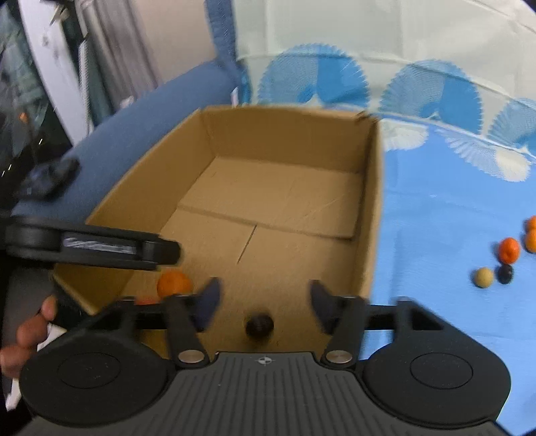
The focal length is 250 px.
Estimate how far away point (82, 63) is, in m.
0.457
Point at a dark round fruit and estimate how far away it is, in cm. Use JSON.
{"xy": [260, 326], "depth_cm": 22.0}
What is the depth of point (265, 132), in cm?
37.0
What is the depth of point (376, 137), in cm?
25.9
